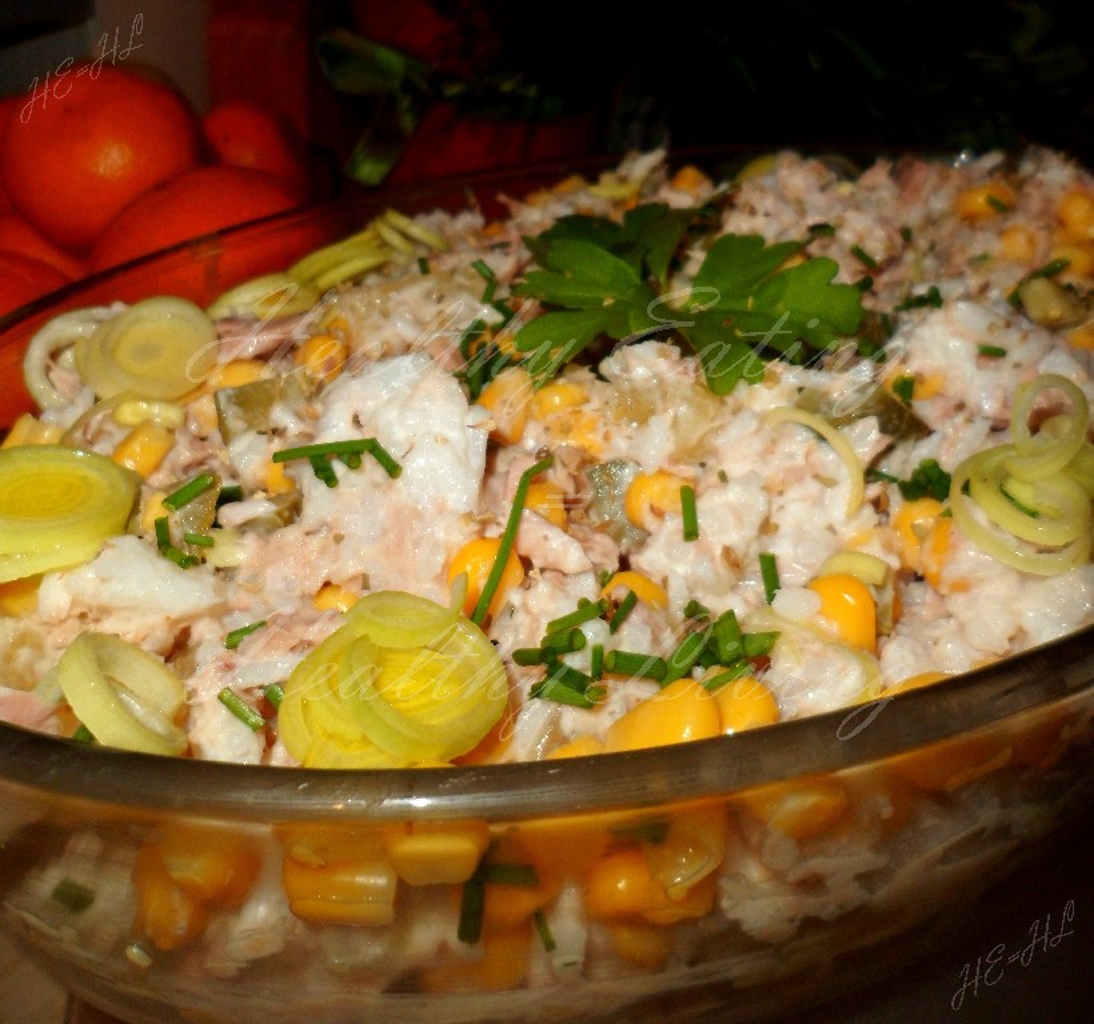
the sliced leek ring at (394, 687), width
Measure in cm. 2.5
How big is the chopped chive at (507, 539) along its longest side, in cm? 2.2
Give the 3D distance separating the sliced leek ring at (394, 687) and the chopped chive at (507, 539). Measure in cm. 2.7
